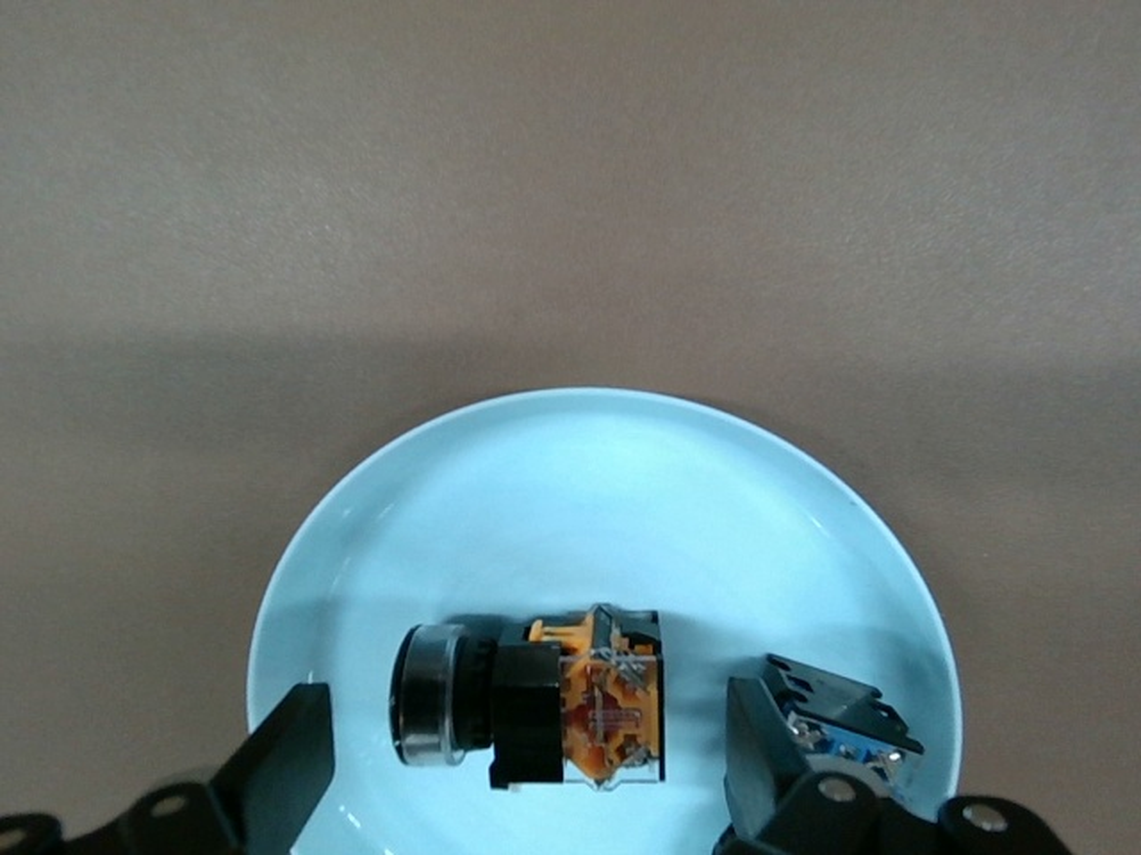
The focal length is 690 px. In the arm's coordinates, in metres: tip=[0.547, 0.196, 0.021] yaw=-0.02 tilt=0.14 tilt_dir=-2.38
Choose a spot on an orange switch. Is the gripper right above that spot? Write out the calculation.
Orange switch: pixel (571, 700)
Where the gripper would land: (532, 696)
Error right in the picture ~ 0.009 m
Error up in the picture ~ -0.002 m
Picture right, in the arm's axes = (cos(yaw), sin(yaw)) = (cos(-0.02), sin(-0.02)) = (1.000, -0.020)
Picture up, in the arm's axes = (-sin(yaw), cos(yaw)) = (0.020, 1.000)
Move = error right * picture right + error up * picture up = 0.009 * (1.000, -0.020) + (-0.002) * (0.020, 1.000) = (0.009, -0.002) m
Target = tip + move = (0.547, 0.196) + (0.009, -0.002) = (0.556, 0.194) m
Distance to move = sqrt(0.009**2 + (-0.002)**2) = 0.009 m
Lined up (within 0.02 m)? 0.009 < 0.02, so yes
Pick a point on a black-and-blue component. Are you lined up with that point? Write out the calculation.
Black-and-blue component: pixel (840, 720)
Where the gripper would land: (532, 696)
Error right in the picture ~ 0.074 m
Error up in the picture ~ -0.009 m
Picture right, in the arm's axes = (cos(yaw), sin(yaw)) = (cos(-0.02), sin(-0.02)) = (1.000, -0.020)
Picture up, in the arm's axes = (-sin(yaw), cos(yaw)) = (0.020, 1.000)
Move = error right * picture right + error up * picture up = 0.074 * (1.000, -0.020) + (-0.009) * (0.020, 1.000) = (0.074, -0.010) m
Target = tip + move = (0.547, 0.196) + (0.074, -0.010) = (0.621, 0.186) m
Distance to move = sqrt(0.074**2 + (-0.010)**2) = 0.075 m
Lined up (within 0.02 m)? 0.075 >= 0.02, so no
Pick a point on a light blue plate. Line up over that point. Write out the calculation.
Light blue plate: pixel (589, 483)
Where the gripper would land: (532, 696)
Error right in the picture ~ 0.012 m
Error up in the picture ~ 0.045 m
Picture right, in the arm's axes = (cos(yaw), sin(yaw)) = (cos(-0.02), sin(-0.02)) = (1.000, -0.020)
Picture up, in the arm's axes = (-sin(yaw), cos(yaw)) = (0.020, 1.000)
Move = error right * picture right + error up * picture up = 0.012 * (1.000, -0.020) + 0.045 * (0.020, 1.000) = (0.013, 0.045) m
Target = tip + move = (0.547, 0.196) + (0.013, 0.045) = (0.560, 0.241) m
Distance to move = sqrt(0.013**2 + 0.045**2) = 0.047 m
Lined up already (within 0.02 m)? 0.047 >= 0.02, so no
